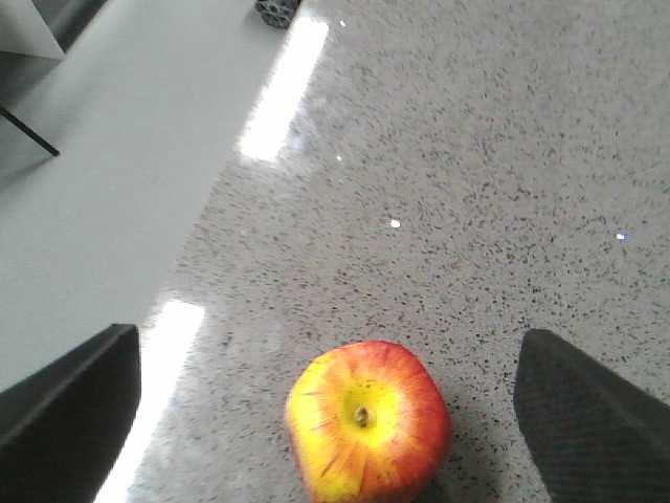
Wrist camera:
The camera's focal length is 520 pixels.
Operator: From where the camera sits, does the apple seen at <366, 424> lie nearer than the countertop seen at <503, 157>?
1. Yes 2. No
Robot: 1
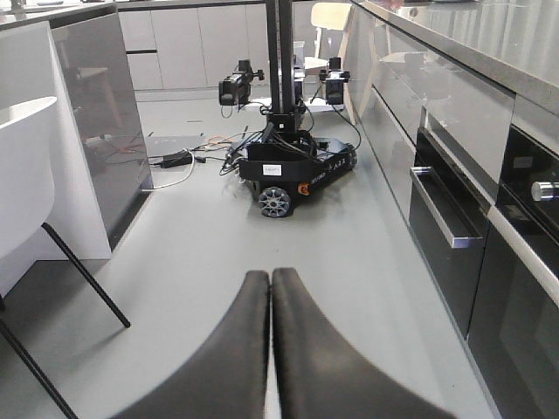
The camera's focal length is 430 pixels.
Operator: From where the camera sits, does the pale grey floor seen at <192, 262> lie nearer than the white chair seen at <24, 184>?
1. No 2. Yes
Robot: 1
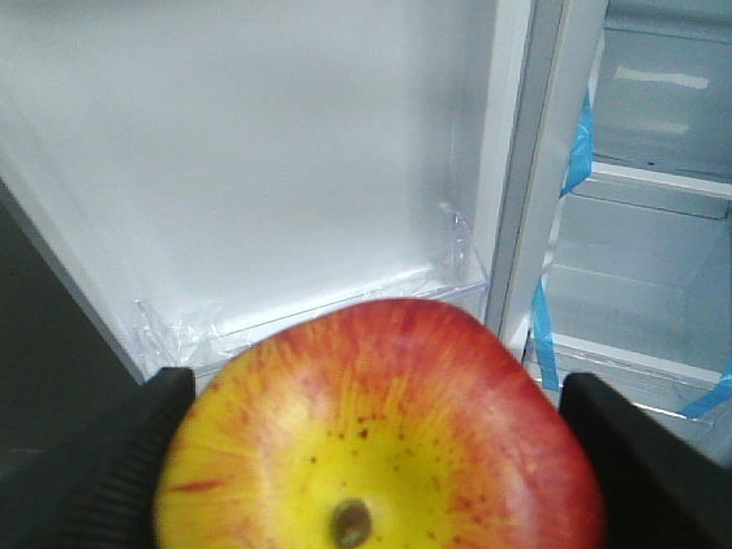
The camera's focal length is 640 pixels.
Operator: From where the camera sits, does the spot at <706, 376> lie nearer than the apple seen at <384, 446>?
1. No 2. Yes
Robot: 1
